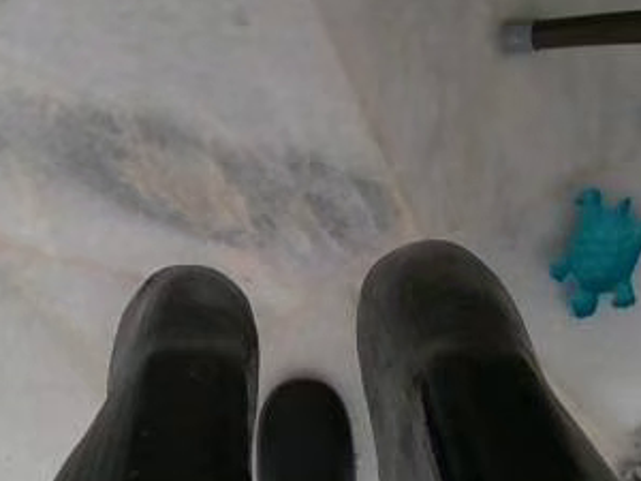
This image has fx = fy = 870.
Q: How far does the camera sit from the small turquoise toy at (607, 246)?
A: Estimated at 65.9 cm.
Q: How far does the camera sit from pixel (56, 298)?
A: Estimated at 64.4 cm.
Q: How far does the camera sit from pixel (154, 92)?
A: Estimated at 65.8 cm.
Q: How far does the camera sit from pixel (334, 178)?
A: Estimated at 66.4 cm.
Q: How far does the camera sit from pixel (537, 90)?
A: Estimated at 68.0 cm.
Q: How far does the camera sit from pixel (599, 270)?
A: Estimated at 65.8 cm.
